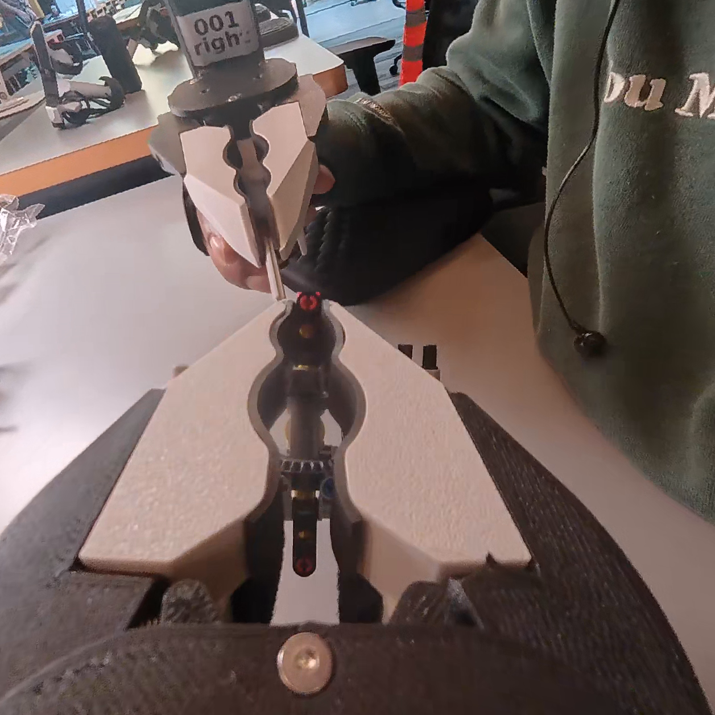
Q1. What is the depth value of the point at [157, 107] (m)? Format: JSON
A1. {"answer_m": 0.64}

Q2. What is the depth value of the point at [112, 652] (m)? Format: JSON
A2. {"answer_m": 0.05}

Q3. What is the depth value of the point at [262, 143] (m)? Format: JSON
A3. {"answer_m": 0.22}

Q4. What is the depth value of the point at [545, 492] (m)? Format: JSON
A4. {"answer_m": 0.08}

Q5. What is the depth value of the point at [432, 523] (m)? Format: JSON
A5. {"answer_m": 0.07}

